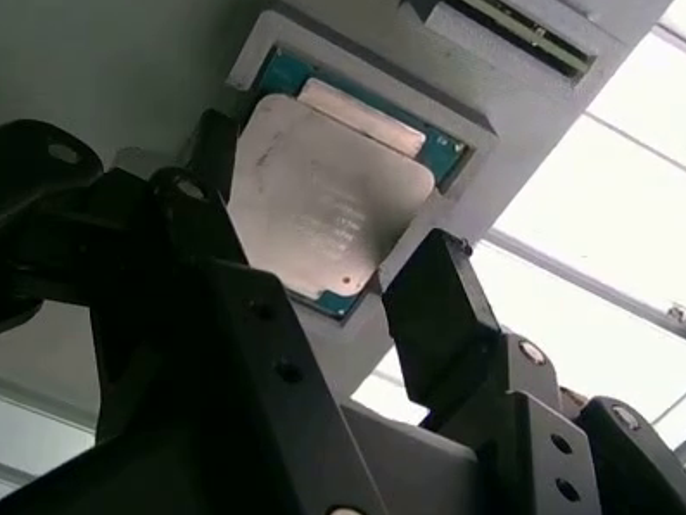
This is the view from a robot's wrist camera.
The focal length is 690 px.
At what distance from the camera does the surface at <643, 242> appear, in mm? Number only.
187
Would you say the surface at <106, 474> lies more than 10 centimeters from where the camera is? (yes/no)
No
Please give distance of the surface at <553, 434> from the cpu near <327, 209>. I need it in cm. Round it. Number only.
7
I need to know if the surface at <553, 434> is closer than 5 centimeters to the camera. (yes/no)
No
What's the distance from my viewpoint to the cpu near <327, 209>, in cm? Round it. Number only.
15
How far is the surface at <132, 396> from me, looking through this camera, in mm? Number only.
96
